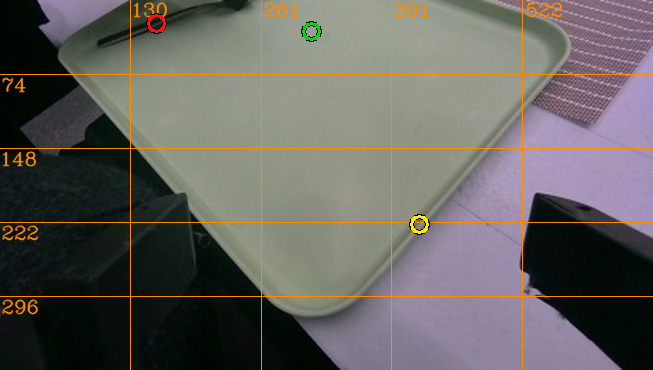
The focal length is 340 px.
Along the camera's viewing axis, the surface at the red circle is 33.8 centimetres out.
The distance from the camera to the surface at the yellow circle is 18.0 centimetres.
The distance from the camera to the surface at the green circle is 29.3 centimetres.
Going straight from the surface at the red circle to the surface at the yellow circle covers 33.0 centimetres.
